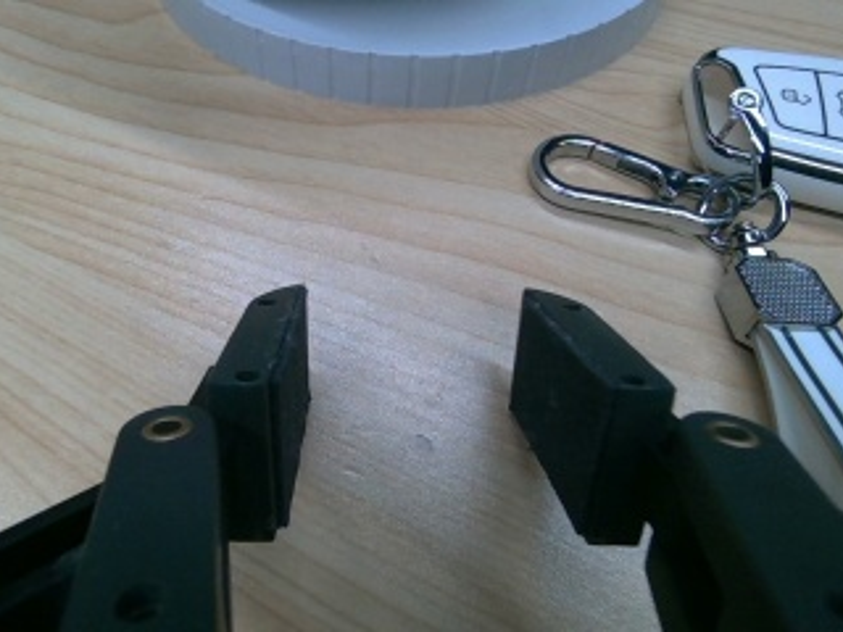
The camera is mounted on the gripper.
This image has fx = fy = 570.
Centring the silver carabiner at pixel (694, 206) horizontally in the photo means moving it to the left.
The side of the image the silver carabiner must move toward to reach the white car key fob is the right.
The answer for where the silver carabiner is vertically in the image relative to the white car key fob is down.
